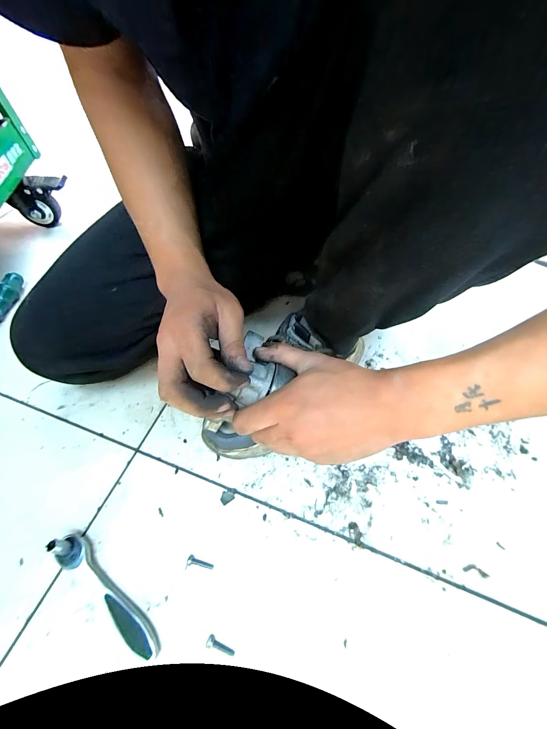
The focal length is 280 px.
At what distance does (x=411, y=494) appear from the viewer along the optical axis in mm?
336

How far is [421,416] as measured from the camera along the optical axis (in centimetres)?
18.6

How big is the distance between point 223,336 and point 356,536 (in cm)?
26.5

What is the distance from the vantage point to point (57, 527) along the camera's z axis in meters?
0.311

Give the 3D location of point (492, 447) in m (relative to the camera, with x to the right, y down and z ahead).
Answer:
(0.288, 0.109, 0.366)

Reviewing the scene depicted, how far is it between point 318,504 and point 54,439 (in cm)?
35.2

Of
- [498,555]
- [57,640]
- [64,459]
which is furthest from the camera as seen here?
[64,459]

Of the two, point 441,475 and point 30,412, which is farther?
point 30,412

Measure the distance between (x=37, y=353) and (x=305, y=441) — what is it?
0.982 feet

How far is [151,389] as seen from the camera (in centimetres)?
40.9

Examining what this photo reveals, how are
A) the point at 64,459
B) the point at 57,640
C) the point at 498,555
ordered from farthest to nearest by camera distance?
1. the point at 64,459
2. the point at 498,555
3. the point at 57,640

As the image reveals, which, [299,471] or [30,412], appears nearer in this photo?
[299,471]

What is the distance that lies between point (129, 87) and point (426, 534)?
0.546 meters

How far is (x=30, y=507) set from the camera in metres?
0.325

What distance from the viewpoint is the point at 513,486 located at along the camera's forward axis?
33.8cm

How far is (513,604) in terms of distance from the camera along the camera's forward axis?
0.906 ft

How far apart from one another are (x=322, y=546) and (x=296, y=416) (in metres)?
0.202

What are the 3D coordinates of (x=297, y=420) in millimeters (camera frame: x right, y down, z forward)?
(17, 39, 194)

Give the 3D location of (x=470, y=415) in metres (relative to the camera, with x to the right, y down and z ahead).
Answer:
(0.126, 0.033, 0.178)

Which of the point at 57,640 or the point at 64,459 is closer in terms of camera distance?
the point at 57,640

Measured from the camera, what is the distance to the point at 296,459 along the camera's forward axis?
358 mm

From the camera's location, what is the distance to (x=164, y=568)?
0.963ft

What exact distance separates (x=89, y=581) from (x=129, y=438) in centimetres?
15.1
